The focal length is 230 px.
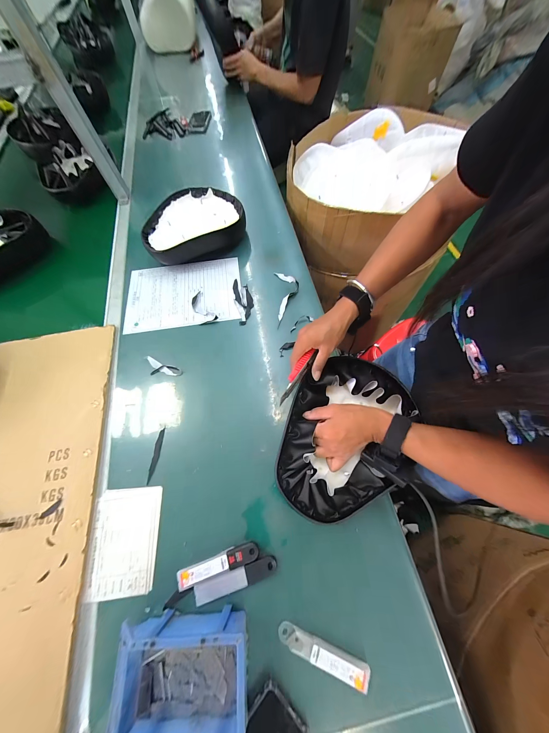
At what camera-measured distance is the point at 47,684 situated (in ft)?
1.054

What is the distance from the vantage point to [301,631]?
33.6 centimetres

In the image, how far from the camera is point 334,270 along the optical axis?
82.6cm

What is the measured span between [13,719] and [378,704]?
47.6 cm

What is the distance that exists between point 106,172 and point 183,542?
1020 millimetres

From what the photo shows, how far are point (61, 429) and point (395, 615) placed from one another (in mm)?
664

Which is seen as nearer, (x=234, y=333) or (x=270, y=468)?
(x=270, y=468)

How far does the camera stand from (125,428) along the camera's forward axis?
465mm

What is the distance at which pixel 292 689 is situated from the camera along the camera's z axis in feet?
1.024

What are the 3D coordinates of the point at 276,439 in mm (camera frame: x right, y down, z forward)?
(4, 143, 454)

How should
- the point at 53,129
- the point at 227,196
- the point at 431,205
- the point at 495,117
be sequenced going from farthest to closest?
the point at 53,129
the point at 227,196
the point at 431,205
the point at 495,117

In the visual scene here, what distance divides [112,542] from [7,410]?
0.360m

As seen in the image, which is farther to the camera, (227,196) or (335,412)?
(227,196)

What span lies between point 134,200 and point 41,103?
0.615 metres

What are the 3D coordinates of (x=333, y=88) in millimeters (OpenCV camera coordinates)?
(291, -1363, 1138)

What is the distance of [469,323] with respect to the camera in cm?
19.8

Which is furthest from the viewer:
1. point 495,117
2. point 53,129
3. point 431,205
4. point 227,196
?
point 53,129

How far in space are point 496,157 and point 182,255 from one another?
609 millimetres

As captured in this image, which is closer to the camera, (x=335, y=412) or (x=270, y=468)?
(x=335, y=412)

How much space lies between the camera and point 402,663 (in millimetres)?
325

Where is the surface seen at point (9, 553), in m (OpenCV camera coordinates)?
(-0.430, 0.303, 0.377)

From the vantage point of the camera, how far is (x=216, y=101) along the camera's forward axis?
128.2 cm

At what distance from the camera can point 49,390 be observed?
0.495 metres
